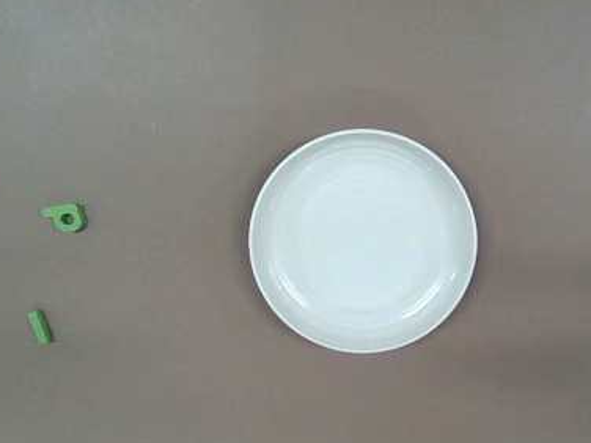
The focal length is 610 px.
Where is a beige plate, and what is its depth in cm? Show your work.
Location: (363, 241)
Endpoints: (249, 241), (478, 241)
Apparent size = 478 − 249 = 229 px
Physical size ≈ 20.1 cm
Distance from the camera = focal length × physical size / apparent size = 610 × 20.1 / 229 = 53.5 cm
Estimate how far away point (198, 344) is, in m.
0.575
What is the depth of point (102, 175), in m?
0.531
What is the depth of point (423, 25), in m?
0.510
